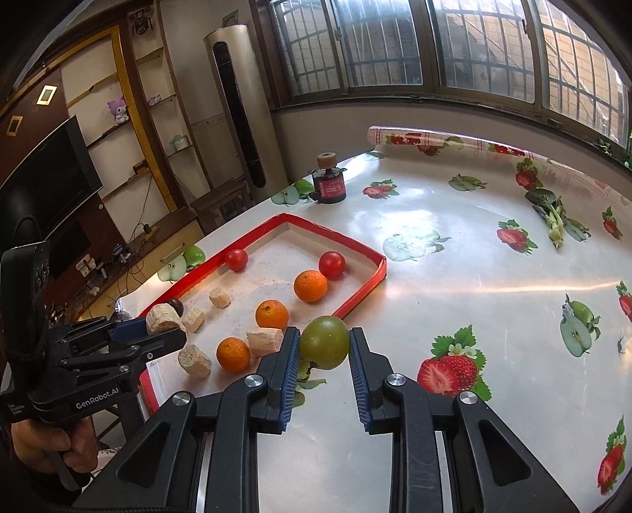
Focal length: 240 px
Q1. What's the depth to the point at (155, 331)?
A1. 161 millimeters.

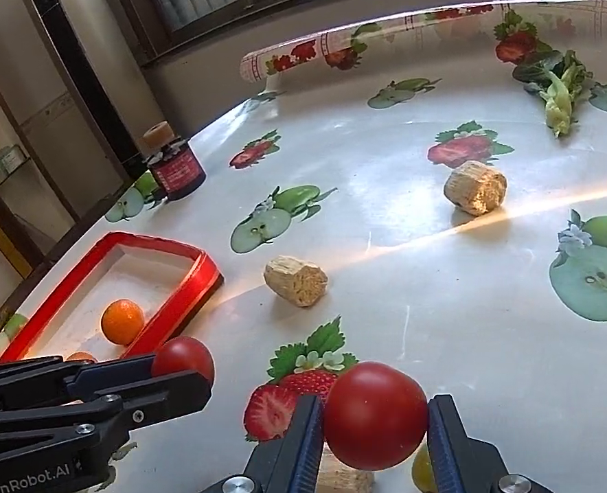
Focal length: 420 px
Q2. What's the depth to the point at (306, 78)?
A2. 651 millimeters.

